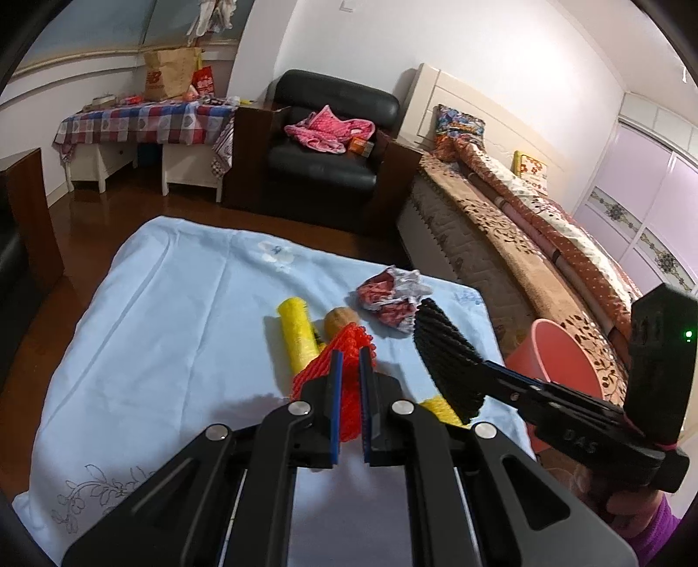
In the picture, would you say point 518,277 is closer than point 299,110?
Yes

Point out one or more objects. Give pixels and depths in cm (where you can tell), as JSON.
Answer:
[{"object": "black armchair", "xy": [332, 144], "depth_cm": 123.0}, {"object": "black net", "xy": [445, 353]}, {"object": "checked side table", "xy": [144, 124]}, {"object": "bed", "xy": [524, 227], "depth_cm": 86.6}, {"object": "light blue tablecloth", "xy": [175, 314], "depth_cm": 22.9}, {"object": "walnut", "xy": [338, 321]}]

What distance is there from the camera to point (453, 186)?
1.028 metres

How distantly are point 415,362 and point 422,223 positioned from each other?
0.973 m

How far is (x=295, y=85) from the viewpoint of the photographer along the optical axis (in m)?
1.264

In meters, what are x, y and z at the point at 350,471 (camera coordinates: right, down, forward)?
(0.001, 0.148, 0.179)

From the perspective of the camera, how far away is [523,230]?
0.873 metres

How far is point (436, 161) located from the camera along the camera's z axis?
4.421 feet

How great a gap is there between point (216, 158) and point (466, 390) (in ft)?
4.347

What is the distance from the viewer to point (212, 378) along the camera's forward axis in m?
0.201

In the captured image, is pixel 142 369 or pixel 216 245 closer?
pixel 142 369

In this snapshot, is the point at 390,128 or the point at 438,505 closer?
the point at 438,505

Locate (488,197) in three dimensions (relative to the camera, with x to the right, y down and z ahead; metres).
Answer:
(0.639, -0.415, 1.072)

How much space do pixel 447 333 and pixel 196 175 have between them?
144.5 cm

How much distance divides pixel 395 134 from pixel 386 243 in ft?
2.581

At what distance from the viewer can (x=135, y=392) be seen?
0.159 meters

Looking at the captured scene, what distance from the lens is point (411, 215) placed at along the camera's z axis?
1.272m

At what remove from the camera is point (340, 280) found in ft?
1.120
